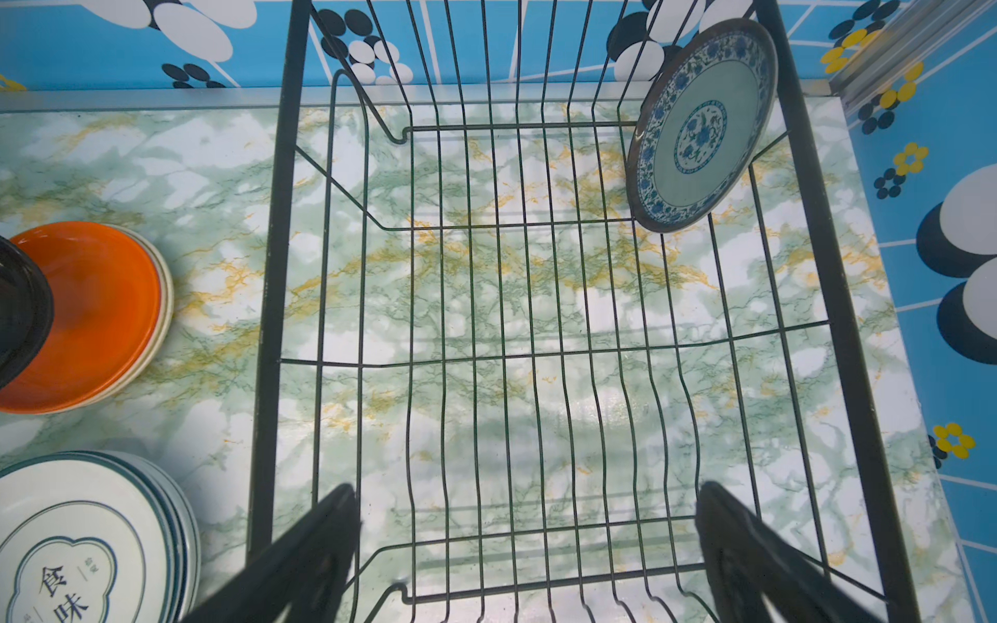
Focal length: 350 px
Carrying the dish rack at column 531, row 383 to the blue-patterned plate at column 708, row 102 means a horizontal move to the right in the frame.
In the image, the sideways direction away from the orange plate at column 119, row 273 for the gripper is right.
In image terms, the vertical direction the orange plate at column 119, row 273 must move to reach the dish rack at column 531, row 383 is down.
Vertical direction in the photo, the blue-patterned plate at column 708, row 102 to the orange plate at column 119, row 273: down.
